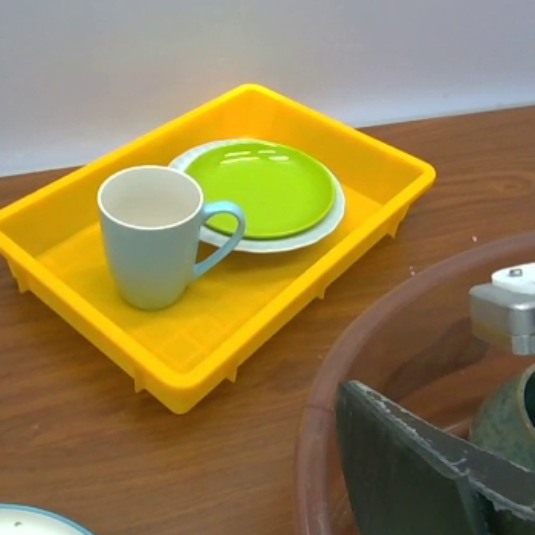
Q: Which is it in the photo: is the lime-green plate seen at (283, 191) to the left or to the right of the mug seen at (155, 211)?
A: Right
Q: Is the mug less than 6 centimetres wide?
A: No
